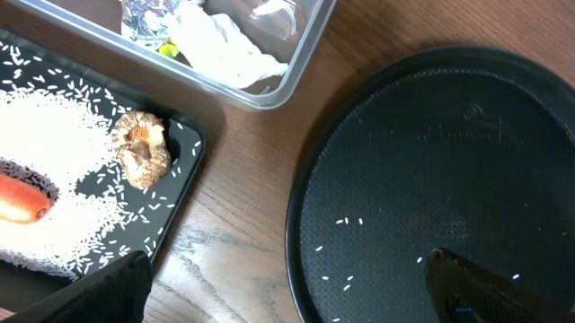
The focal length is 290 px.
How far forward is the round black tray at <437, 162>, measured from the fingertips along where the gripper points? 191 mm
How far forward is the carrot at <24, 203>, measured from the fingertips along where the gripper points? 119 mm
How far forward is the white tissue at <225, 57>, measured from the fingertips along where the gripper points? 187 mm
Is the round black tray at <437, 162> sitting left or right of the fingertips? right
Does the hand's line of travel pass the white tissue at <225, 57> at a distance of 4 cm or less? no
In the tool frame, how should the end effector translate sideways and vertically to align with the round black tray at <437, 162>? 149 mm to the right / 57 mm down
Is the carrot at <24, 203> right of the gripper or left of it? left
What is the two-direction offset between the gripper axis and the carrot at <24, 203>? 209 mm to the left / 57 mm down
